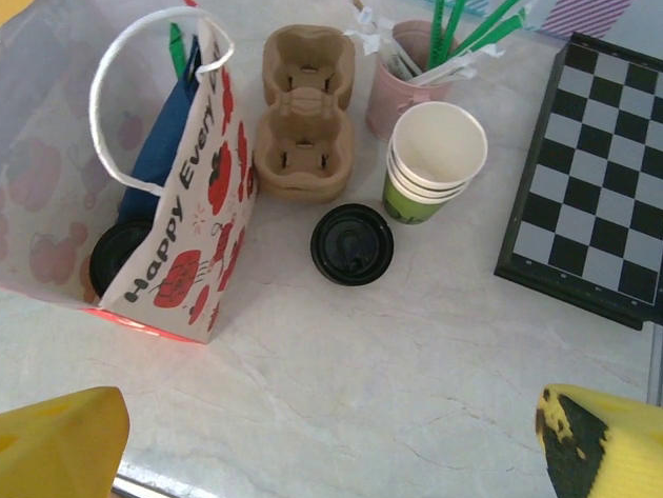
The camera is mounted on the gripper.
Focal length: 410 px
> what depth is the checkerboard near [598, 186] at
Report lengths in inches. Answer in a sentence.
The checkerboard near [598, 186] sits 19.5 inches from the camera.
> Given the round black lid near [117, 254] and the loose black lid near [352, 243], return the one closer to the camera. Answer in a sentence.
Of the round black lid near [117, 254] and the loose black lid near [352, 243], the camera is closer to the round black lid.
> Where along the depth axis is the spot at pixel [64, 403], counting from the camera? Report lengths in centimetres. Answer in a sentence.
The spot at pixel [64, 403] has a depth from the camera of 8.0 centimetres.
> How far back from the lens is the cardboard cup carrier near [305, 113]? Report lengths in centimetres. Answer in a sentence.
The camera is separated from the cardboard cup carrier near [305, 113] by 46.2 centimetres.
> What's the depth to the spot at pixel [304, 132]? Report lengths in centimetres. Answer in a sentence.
Measured from the camera, the spot at pixel [304, 132] is 48.2 centimetres away.
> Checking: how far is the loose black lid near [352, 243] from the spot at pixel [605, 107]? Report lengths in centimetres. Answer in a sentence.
As the crow flies, the loose black lid near [352, 243] to the spot at pixel [605, 107] is 37.4 centimetres.
